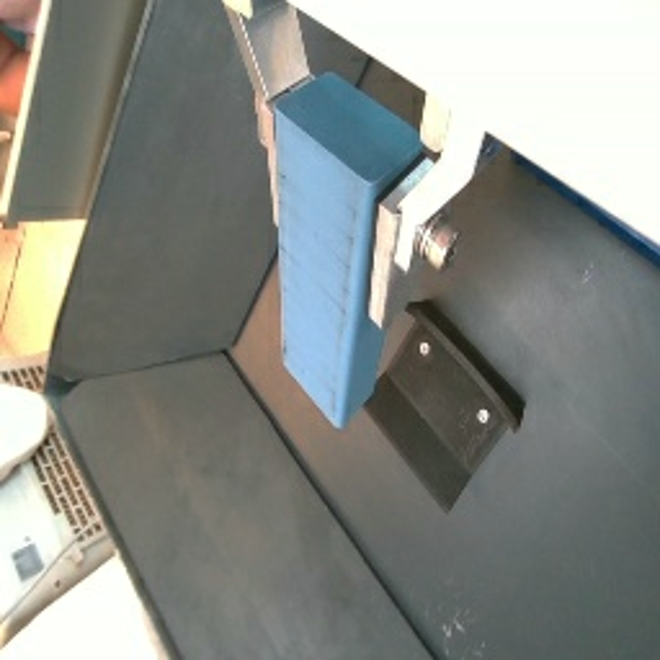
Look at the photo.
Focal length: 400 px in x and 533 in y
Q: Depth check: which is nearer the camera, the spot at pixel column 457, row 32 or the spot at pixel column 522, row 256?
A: The spot at pixel column 457, row 32.
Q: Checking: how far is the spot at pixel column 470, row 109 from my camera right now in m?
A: About 0.08 metres.
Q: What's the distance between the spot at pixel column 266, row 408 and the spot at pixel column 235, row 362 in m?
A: About 0.07 metres.
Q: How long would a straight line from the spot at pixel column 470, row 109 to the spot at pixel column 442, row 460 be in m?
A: About 0.37 metres.
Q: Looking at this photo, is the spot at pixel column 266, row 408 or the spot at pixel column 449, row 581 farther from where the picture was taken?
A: The spot at pixel column 266, row 408.
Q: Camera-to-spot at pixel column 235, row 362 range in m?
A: About 0.56 metres.
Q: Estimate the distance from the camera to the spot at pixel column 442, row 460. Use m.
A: About 0.41 metres.
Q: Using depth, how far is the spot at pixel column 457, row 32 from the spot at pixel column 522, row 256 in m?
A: About 0.35 metres.
